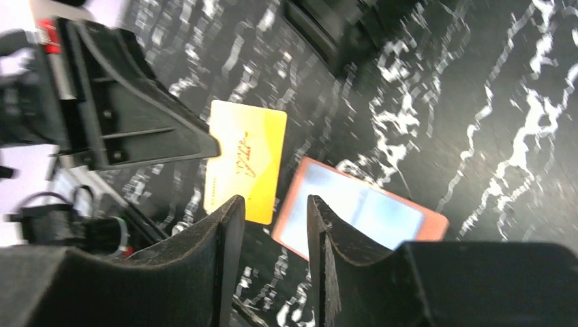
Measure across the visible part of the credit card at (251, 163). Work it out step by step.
Physical size ≈ 4.9 cm
Endpoints: (212, 158), (279, 168)
Size in the image = sqrt((279 - 212)^2 + (168 - 158)^2) = 68 px
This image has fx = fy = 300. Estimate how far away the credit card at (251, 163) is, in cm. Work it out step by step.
Depth = focal length * physical size / size in the image = 300 * 4.9 / 68 = 21.6 cm
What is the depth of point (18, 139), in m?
0.222
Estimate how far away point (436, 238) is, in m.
0.263
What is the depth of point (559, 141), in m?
0.230
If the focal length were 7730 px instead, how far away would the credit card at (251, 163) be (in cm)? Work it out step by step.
Depth = focal length * physical size / size in the image = 7730 * 4.9 / 68 = 557.0 cm
